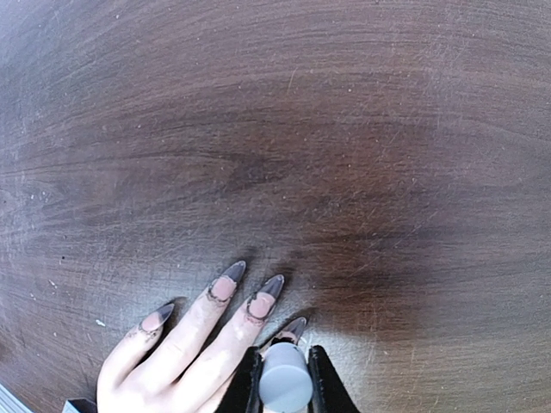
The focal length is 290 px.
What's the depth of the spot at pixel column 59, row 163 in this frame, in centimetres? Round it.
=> 17 centimetres
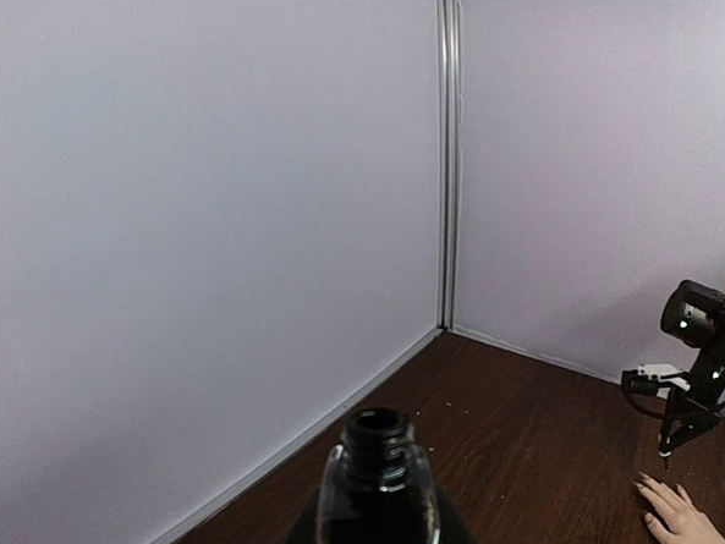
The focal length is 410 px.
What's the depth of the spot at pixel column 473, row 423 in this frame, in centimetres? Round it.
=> 63 centimetres
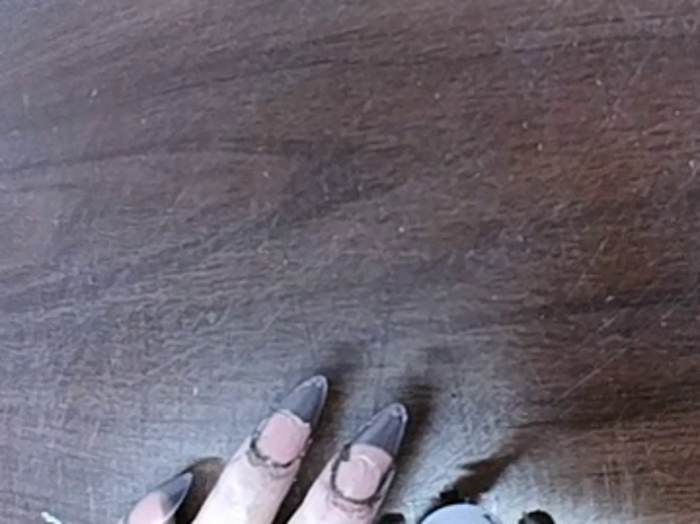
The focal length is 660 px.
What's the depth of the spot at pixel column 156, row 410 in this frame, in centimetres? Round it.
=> 17 centimetres
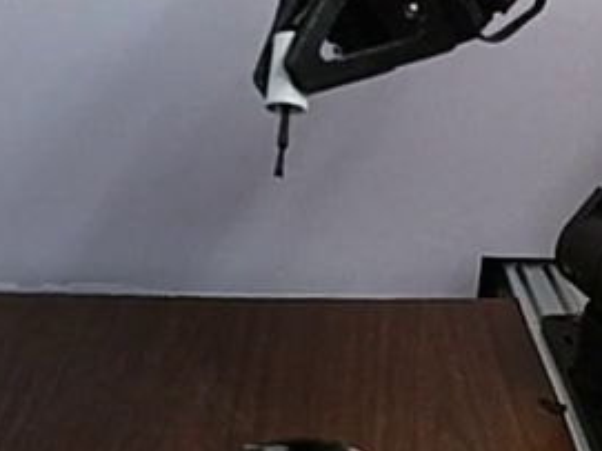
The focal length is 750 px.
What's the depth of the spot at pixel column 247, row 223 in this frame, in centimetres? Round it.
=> 75 centimetres
